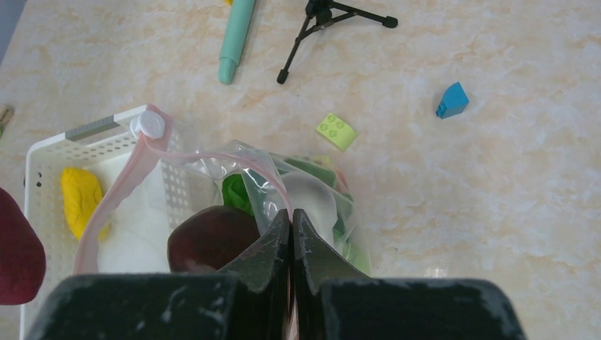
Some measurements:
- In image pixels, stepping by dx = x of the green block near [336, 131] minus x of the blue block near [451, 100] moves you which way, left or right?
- left
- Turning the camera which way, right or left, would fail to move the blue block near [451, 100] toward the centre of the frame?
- left
